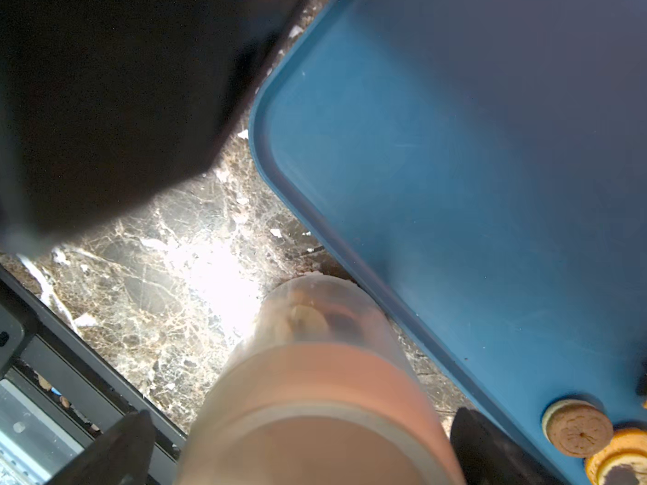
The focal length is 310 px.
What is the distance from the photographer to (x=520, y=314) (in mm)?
179

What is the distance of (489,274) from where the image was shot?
17.6 centimetres

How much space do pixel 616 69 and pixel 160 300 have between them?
0.26 metres

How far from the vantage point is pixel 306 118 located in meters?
0.16

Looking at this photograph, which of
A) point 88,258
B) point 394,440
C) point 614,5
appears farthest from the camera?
point 88,258

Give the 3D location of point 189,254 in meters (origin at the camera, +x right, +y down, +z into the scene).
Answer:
(-0.080, 0.007, 0.177)

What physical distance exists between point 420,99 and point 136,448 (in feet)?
0.57

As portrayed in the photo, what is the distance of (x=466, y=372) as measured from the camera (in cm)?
18.6

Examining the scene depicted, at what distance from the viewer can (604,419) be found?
18.0cm

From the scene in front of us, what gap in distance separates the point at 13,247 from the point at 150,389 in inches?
4.63

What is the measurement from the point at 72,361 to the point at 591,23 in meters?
0.33

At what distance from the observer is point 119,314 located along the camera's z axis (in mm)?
183

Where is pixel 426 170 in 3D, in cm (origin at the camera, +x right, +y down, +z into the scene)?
(5.2, -3.5, 16.6)

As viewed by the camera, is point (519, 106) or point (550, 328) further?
point (550, 328)

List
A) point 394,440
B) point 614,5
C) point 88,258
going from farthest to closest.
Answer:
point 88,258 → point 614,5 → point 394,440

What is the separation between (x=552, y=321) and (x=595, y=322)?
22 mm

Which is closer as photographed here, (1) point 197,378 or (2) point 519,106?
(2) point 519,106

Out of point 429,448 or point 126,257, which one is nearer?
point 429,448

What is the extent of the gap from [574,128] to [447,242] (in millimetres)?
77

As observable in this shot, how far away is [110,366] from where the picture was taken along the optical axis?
188mm

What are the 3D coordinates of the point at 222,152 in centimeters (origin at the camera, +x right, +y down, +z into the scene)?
(-5.6, -4.6, 16.7)

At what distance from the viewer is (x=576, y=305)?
0.18 metres

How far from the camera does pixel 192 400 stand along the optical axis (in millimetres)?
195
